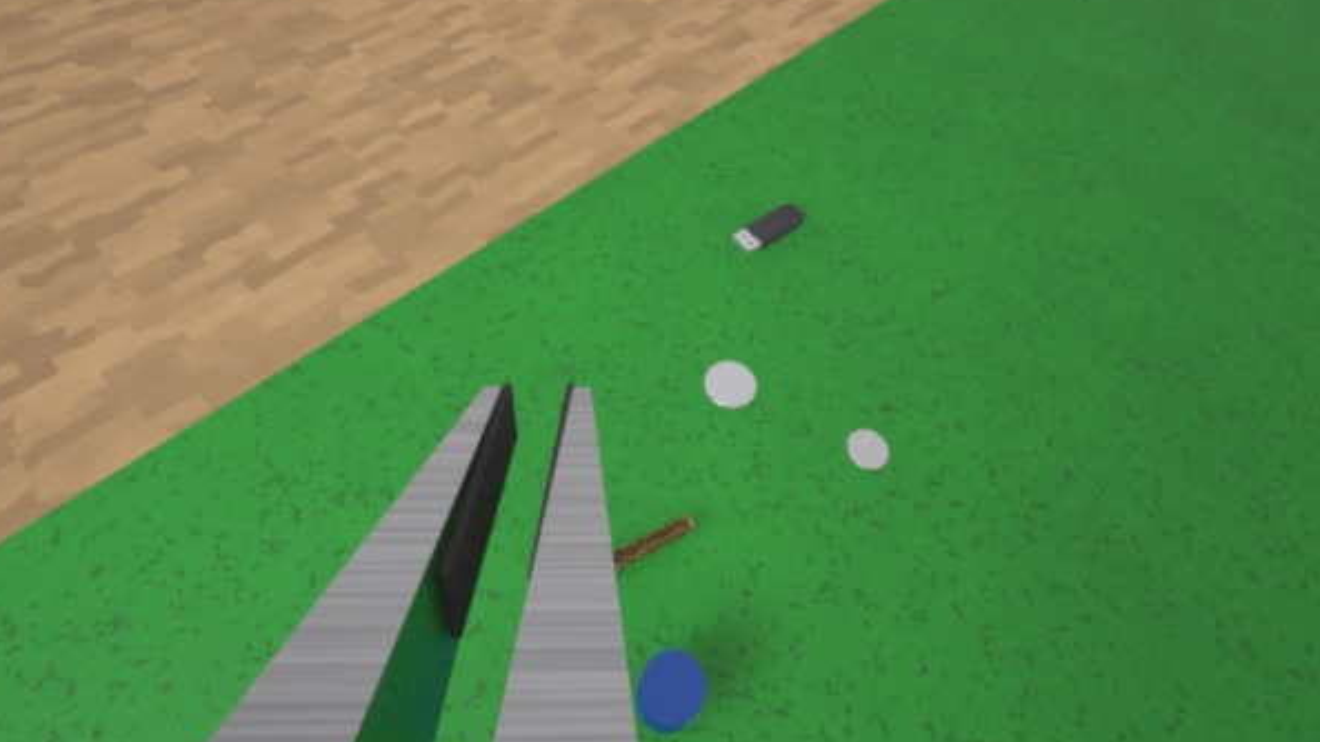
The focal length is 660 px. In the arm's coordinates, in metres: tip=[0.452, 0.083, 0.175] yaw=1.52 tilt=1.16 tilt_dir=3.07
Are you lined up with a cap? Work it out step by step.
Cap: pixel (670, 692)
Spot straight below the gripper: (573, 622)
Gap right in the image ~ 0.034 m
Gap up in the image ~ -0.025 m
Image right, in the arm's axes = (cos(yaw), sin(yaw)) = (cos(1.52), sin(1.52)) = (0.051, 0.999)
Image up, in the arm's axes = (-sin(yaw), cos(yaw)) = (-0.999, 0.051)
Move = gap right * image right + gap up * image up = 0.034 * (0.051, 0.999) + (-0.025) * (-0.999, 0.051) = (0.027, 0.033) m
Goal = tip + move = (0.452, 0.083) + (0.027, 0.033) = (0.479, 0.116) m
Length of the move = sqrt(0.027**2 + 0.033**2) = 0.043 m
Lined up (within 0.02 m)? 0.043 >= 0.02, so no
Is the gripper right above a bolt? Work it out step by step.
Bolt: pixel (652, 540)
Spot straight below the gripper: (573, 622)
Gap right in the image ~ 0.030 m
Gap up in the image ~ 0.029 m
Image right, in the arm's axes = (cos(yaw), sin(yaw)) = (cos(1.52), sin(1.52)) = (0.051, 0.999)
Image up, in the arm's axes = (-sin(yaw), cos(yaw)) = (-0.999, 0.051)
Move = gap right * image right + gap up * image up = 0.030 * (0.051, 0.999) + 0.029 * (-0.999, 0.051) = (-0.027, 0.031) m
Goal = tip + move = (0.452, 0.083) + (-0.027, 0.031) = (0.425, 0.114) m
Length of the move = sqrt((-0.027)**2 + 0.031**2) = 0.041 m
Lined up (within 0.02 m)? 0.041 >= 0.02, so no
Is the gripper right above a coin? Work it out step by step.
Coin: pixel (730, 385)
Spot straight below the gripper: (573, 622)
Gap right in the image ~ 0.066 m
Gap up in the image ~ 0.104 m
Image right, in the arm's axes = (cos(yaw), sin(yaw)) = (cos(1.52), sin(1.52)) = (0.051, 0.999)
Image up, in the arm's axes = (-sin(yaw), cos(yaw)) = (-0.999, 0.051)
Move = gap right * image right + gap up * image up = 0.066 * (0.051, 0.999) + 0.104 * (-0.999, 0.051) = (-0.101, 0.071) m
Goal = tip + move = (0.452, 0.083) + (-0.101, 0.071) = (0.351, 0.154) m
Length of the move = sqrt((-0.101)**2 + 0.071**2) = 0.123 m
Lined up (within 0.02 m)? 0.123 >= 0.02, so no
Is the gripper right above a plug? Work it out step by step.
Plug: pixel (770, 227)
Spot straight below the gripper: (573, 622)
Gap right in the image ~ 0.095 m
Gap up in the image ~ 0.205 m
Image right, in the arm's axes = (cos(yaw), sin(yaw)) = (cos(1.52), sin(1.52)) = (0.051, 0.999)
Image up, in the arm's axes = (-sin(yaw), cos(yaw)) = (-0.999, 0.051)
Move = gap right * image right + gap up * image up = 0.095 * (0.051, 0.999) + 0.205 * (-0.999, 0.051) = (-0.200, 0.105) m
Goal = tip + move = (0.452, 0.083) + (-0.200, 0.105) = (0.252, 0.188) m
Length of the move = sqrt((-0.200)**2 + 0.105**2) = 0.226 m
Lined up (within 0.02 m)? 0.226 >= 0.02, so no
